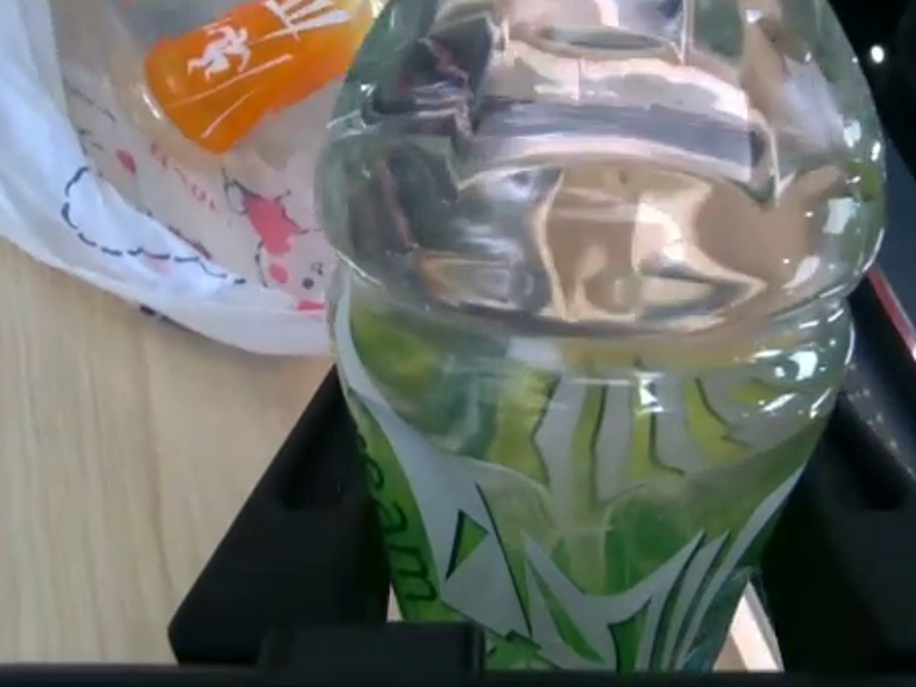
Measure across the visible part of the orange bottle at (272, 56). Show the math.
Physical size ≈ 13.2 cm
Edge pixels: (160, 112), (369, 10)
Size in pixels = √((369 − 160)² + (112 − 10)²) = 233 px
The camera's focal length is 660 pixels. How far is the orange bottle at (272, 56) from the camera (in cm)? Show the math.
Depth = focal length × physical size ÷ size in pixels = 660 × 13.2 ÷ 233 = 37.4 cm
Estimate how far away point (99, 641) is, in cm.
22.3
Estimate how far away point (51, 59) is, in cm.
29.7
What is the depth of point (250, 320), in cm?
32.2
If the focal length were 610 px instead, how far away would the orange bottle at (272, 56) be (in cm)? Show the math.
Depth = focal length × physical size ÷ size in pixels = 610 × 13.2 ÷ 233 = 34.6 cm
